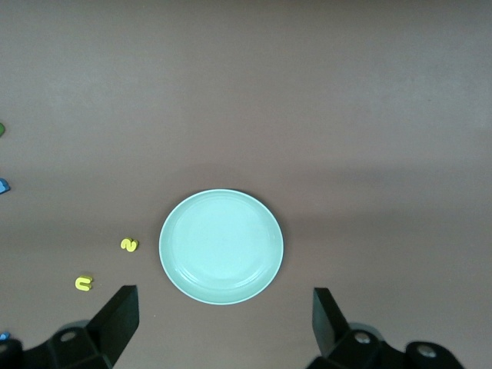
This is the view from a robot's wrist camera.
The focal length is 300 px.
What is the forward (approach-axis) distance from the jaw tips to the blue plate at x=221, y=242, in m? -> 0.326
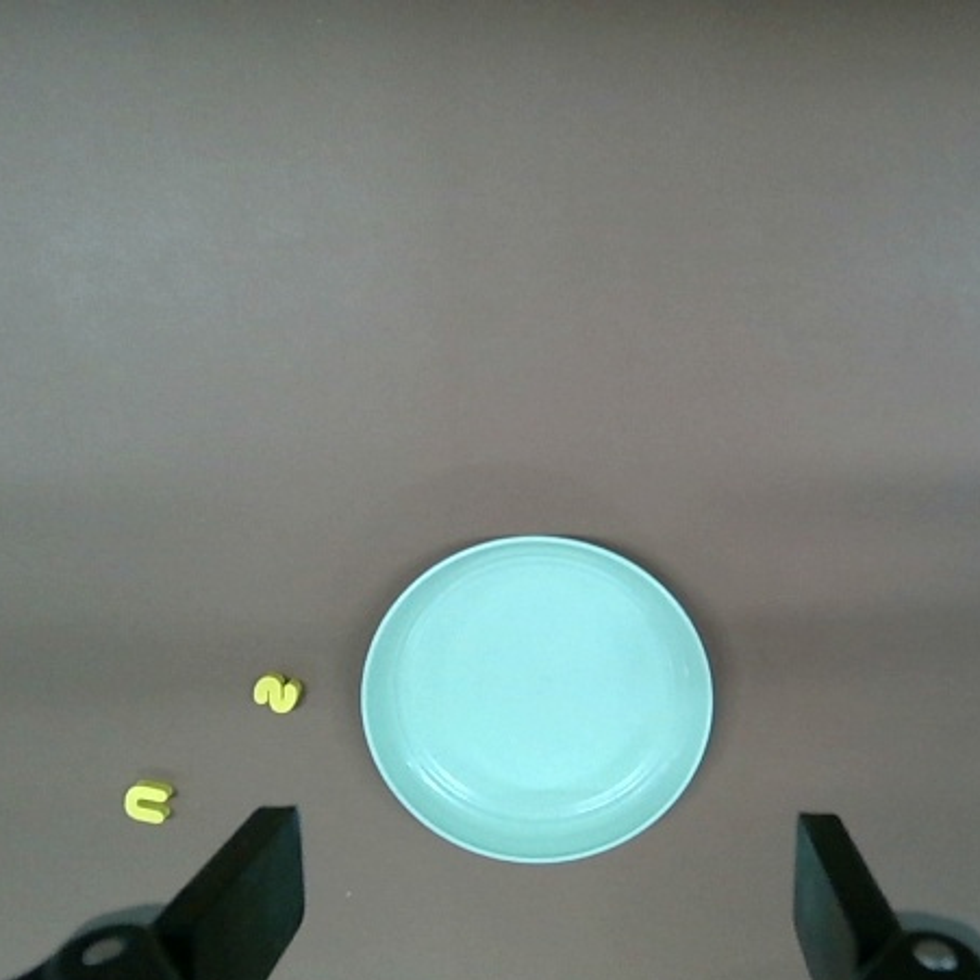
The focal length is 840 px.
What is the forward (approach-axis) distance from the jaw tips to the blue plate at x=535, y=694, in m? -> 0.327
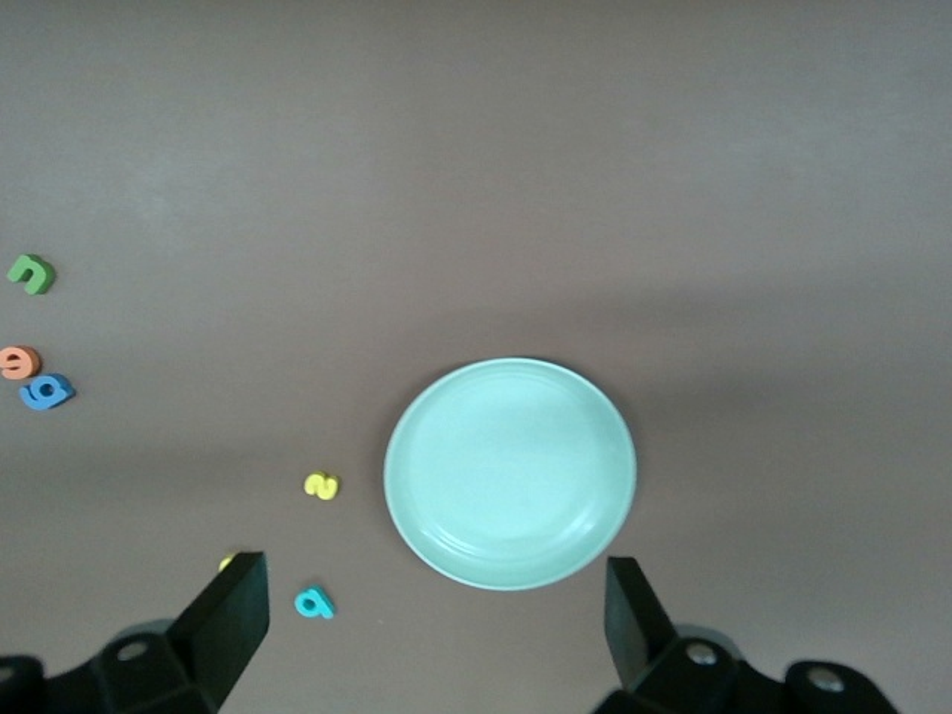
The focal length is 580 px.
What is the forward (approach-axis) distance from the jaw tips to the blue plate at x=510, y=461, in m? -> 0.306
